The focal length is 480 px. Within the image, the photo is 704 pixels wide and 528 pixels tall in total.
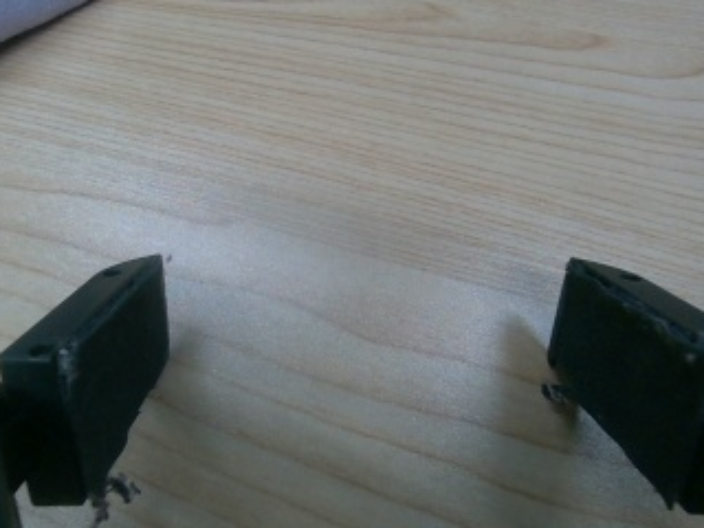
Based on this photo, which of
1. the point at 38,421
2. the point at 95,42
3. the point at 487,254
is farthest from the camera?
the point at 95,42

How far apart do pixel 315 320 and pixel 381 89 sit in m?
0.073

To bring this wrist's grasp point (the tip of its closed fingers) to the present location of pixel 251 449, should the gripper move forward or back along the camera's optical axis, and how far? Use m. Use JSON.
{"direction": "back", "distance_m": 0.021}

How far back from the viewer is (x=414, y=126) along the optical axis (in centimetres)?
13.3

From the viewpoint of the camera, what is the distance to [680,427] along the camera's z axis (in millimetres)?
66

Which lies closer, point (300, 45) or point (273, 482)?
point (273, 482)

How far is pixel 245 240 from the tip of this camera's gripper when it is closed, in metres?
0.028

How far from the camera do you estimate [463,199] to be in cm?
12.3

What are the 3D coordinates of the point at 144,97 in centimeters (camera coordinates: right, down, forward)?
(-6.0, -4.8, 13.2)

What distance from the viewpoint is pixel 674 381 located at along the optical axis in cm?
6.7

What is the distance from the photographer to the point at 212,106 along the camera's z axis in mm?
132

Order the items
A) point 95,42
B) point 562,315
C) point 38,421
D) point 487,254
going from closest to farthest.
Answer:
point 38,421 < point 562,315 < point 487,254 < point 95,42

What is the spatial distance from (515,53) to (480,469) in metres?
0.120

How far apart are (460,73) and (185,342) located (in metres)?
0.109

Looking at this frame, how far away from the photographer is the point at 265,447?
0.302ft

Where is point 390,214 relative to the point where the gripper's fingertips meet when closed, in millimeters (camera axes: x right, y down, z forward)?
(10, -19, 7)

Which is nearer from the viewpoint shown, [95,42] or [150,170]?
[150,170]

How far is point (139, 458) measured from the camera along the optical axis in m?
0.089

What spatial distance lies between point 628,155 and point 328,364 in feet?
0.324

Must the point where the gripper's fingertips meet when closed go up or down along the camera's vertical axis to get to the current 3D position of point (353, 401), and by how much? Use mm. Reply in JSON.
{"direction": "down", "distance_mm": 22}

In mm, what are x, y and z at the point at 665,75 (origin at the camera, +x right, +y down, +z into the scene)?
(92, -56, 149)

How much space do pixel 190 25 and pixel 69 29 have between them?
0.126 feet

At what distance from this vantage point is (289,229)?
11.5 cm

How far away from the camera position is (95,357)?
63 mm

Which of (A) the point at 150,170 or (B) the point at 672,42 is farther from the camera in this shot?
(B) the point at 672,42

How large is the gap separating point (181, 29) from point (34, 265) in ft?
0.286

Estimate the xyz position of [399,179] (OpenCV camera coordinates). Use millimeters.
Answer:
(12, -22, 125)
